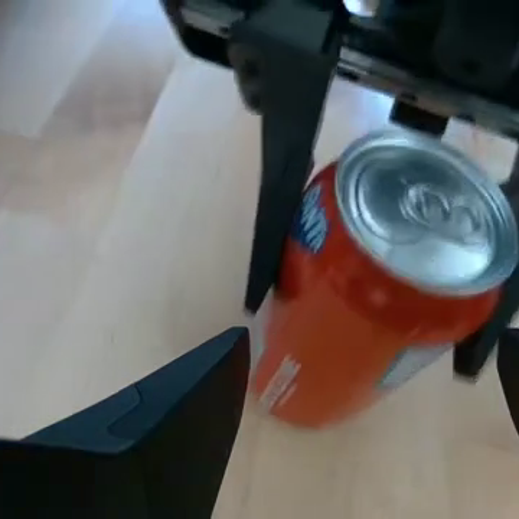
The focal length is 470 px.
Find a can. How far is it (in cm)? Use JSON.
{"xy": [436, 215], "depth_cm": 12.4}
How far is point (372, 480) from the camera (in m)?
0.213
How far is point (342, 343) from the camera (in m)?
0.130
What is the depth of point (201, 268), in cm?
23.9
